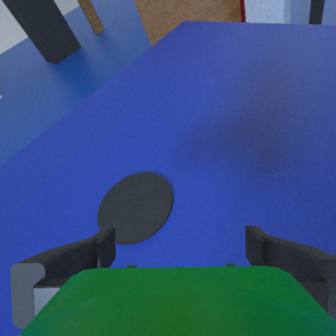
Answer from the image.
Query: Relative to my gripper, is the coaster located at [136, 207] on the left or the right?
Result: Left.
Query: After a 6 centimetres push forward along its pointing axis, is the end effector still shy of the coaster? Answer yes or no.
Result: Yes.
